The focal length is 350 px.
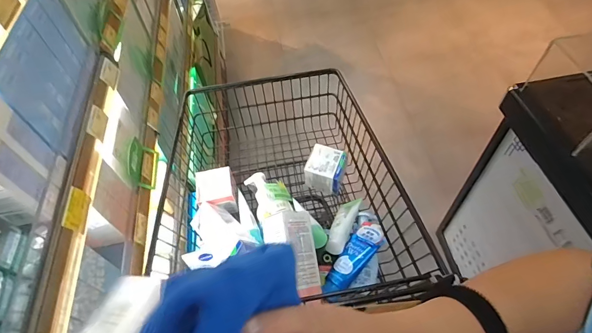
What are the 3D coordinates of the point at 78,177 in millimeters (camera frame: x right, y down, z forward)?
(-337, 18, 537)

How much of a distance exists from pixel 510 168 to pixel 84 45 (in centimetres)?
103.7

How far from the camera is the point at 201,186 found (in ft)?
2.456

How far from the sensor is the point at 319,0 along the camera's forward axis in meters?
2.315

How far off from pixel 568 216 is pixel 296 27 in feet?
6.440

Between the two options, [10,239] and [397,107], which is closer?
[10,239]

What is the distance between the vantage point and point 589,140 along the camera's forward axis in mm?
682

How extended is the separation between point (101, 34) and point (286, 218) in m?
0.529

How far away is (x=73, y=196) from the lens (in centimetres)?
50.9

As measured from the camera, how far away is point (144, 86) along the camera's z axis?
0.910 m

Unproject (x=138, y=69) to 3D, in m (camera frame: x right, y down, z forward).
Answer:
(-0.414, -0.255, 0.912)

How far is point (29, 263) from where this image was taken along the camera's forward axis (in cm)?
42.0

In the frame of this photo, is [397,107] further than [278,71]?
No

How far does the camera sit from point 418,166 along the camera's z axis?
1.639m

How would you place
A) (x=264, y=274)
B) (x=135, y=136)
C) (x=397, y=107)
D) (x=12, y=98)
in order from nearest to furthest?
(x=264, y=274) → (x=12, y=98) → (x=135, y=136) → (x=397, y=107)

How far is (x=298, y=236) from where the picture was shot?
61.6 centimetres

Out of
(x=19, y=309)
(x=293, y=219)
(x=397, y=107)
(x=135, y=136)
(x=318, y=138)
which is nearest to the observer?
(x=19, y=309)

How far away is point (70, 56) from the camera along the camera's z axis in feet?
1.942

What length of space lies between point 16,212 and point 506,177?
1069 mm

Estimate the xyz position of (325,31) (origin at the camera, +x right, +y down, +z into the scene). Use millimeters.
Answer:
(187, -846, 2169)

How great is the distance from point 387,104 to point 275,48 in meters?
0.797

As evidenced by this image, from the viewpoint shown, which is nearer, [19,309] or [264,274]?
[264,274]

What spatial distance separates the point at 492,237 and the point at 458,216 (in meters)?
0.176
